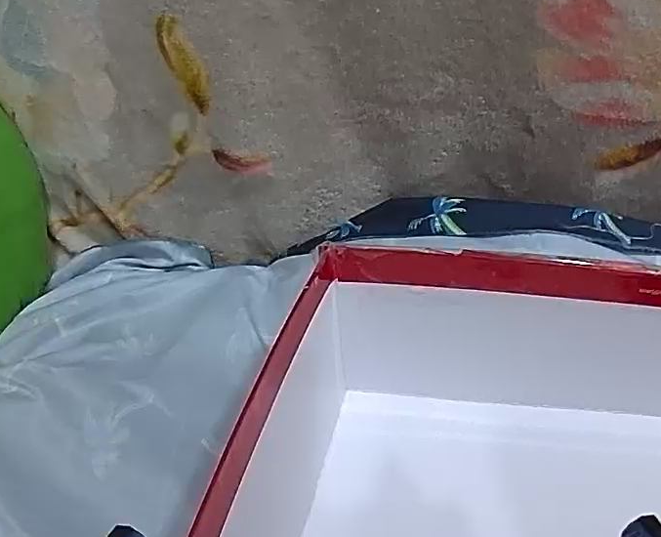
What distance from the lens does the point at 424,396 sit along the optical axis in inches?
12.19

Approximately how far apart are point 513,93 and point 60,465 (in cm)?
33.5

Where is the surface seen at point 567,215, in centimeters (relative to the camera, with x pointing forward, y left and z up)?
(36.4, -15.1, 3.7)

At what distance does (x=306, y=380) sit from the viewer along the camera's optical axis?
0.253m

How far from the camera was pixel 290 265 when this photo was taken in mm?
409

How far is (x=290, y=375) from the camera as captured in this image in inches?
9.23

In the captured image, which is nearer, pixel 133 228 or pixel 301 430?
pixel 301 430

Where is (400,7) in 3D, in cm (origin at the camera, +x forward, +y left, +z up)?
(32.0, -3.7, 15.1)

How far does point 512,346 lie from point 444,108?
15.9 cm

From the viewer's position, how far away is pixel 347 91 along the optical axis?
0.364 m

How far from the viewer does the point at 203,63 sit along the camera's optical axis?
366 mm

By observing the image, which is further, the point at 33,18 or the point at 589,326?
the point at 33,18

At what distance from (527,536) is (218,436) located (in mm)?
162

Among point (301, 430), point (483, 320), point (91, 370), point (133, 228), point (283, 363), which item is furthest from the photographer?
point (133, 228)

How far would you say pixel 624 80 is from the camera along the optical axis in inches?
12.33

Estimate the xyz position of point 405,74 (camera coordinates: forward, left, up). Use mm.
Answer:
(349, -43, 118)

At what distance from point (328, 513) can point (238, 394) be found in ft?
0.301

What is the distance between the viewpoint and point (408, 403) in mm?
309

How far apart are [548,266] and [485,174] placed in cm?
14.2

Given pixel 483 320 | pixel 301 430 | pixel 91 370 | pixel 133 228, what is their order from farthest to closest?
1. pixel 133 228
2. pixel 91 370
3. pixel 483 320
4. pixel 301 430

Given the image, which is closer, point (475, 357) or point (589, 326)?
point (589, 326)

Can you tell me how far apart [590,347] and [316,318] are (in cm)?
13.2

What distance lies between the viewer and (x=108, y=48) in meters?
0.370
